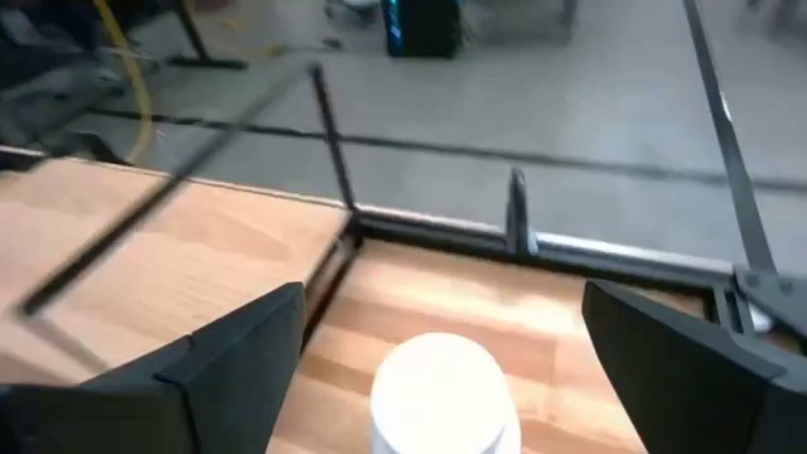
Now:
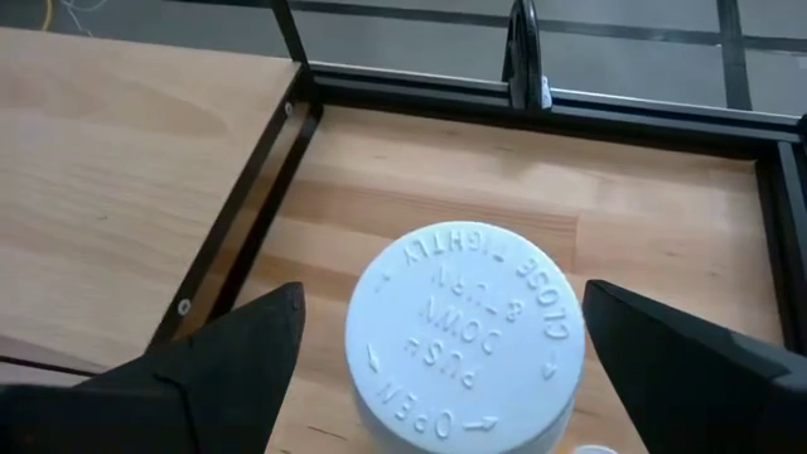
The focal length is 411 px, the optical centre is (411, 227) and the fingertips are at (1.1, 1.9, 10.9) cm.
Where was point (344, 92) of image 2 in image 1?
[381, 231]
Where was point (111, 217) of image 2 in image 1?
[202, 315]
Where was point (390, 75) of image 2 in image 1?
[417, 220]
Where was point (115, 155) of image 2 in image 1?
[211, 270]
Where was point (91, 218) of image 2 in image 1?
[188, 315]
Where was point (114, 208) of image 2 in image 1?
[204, 309]
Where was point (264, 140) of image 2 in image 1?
[317, 265]
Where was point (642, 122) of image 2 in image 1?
[611, 267]
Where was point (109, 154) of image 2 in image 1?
[207, 269]
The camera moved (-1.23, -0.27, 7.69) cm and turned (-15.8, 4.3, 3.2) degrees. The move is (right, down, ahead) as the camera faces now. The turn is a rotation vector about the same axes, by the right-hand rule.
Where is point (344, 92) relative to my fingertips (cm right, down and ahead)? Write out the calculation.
In image 1: (381, 231)
Lens distortion: small
With the camera's turn undone = (381, 231) rotated by (15.8, -4.3, -3.2) degrees = (345, 117)
Disparity in y = 117 - 92 = 25 px
Pixels from centre = 117 - 227 = -110 px
Depth = (focal length * move down - pixels from centre * move ahead) / disparity = (411 * (-0.27) - (-110) * 7.69) / 25 = (-110.97 - (-845.9)) / 25 = 734.93 / 25 = 29.4 cm
Right of the camera = (x - centre x) * depth / focal length = (344 - 411) * 29.4 / 411 = -4.8 cm
Down from the camera = (y - centre y) * depth / focal length = (92 - 227) * 29.4 / 411 = -9.7 cm
Offset = (right, down, depth) - fingertips = (-4.8, -9.7, 29.4) - (1.1, 1.9, 10.9) = (-5.9, -11.6, 18.5) cm
Is that point where the fingertips would close? no
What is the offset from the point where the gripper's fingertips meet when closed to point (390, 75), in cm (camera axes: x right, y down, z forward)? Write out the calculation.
In image 1: (417, 220)
Lens distortion: small
With the camera's turn undone = (417, 220) rotated by (15.8, -4.3, -3.2) degrees = (382, 104)
Disparity in y = 104 - 75 = 29 px
Pixels from centre = 104 - 227 = -123 px
Depth = (focal length * move down - pixels from centre * move ahead) / disparity = (411 * (-0.27) - (-123) * 7.69) / 29 = (-110.97 - (-945.87)) / 29 = 834.9 / 29 = 28.8 cm
Right of the camera: about -1.5 cm
Down from the camera: about -10.8 cm
Offset = (right, down, depth) - fingertips = (-1.5, -10.8, 28.8) - (1.1, 1.9, 10.9) = (-2.6, -12.7, 17.9) cm
Is that point where the fingertips would close? no
